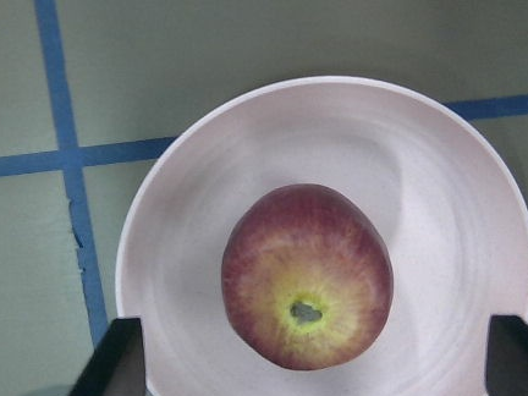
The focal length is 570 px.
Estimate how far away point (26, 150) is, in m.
0.275
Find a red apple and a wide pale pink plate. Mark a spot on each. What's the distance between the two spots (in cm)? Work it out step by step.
Red apple: at (307, 274), depth ≈ 21.6 cm
Wide pale pink plate: at (440, 196), depth ≈ 27.6 cm
Offset across the image ≈ 7.4 cm
Depth offset = 27.6 - 21.6 = 6.0 cm
Total distance = sqrt(offset across the image^2 + depth offset^2) = sqrt(7.4^2 + 6.0^2) = 9.5 cm
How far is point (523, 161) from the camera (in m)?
0.281
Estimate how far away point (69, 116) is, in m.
0.272
